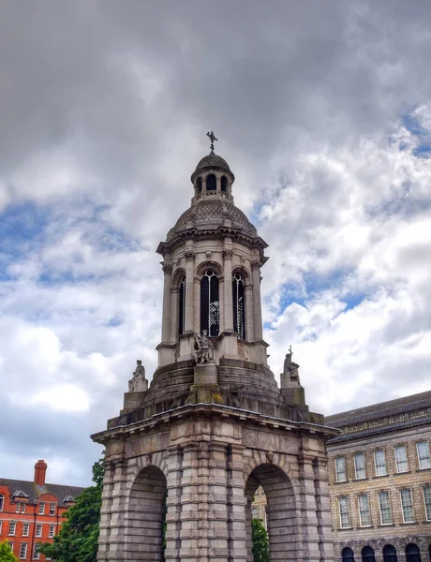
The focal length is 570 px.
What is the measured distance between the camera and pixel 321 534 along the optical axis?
2559 cm

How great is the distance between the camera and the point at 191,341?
2848 cm

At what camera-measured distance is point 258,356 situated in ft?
95.9

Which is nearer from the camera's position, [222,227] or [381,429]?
[222,227]

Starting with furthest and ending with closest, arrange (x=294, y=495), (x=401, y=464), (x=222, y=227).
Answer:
1. (x=401, y=464)
2. (x=222, y=227)
3. (x=294, y=495)

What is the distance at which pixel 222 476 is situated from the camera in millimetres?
23625

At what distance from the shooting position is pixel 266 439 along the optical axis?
26000 millimetres

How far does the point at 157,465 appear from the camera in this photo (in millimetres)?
25781

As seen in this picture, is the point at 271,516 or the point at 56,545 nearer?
the point at 271,516

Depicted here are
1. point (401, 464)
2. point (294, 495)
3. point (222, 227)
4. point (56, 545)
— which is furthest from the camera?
point (401, 464)

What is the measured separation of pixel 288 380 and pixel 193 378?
5.35 metres

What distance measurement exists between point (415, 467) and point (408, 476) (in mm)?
1091

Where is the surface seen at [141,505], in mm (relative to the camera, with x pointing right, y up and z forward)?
(-3468, -10581, 27016)

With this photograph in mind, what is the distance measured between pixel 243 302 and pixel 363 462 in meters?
34.3

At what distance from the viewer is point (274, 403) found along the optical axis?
89.2ft

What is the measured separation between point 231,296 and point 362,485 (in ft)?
119

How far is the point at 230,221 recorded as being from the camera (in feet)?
102

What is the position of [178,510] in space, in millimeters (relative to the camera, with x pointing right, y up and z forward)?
(-1515, -9416, 23453)

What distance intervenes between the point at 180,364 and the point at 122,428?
4.07m

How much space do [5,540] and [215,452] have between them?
5564cm

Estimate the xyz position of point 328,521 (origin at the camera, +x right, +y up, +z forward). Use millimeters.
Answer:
(5130, -10919, 26031)

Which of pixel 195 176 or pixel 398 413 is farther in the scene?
pixel 398 413

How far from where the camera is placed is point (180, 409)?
24.2 metres
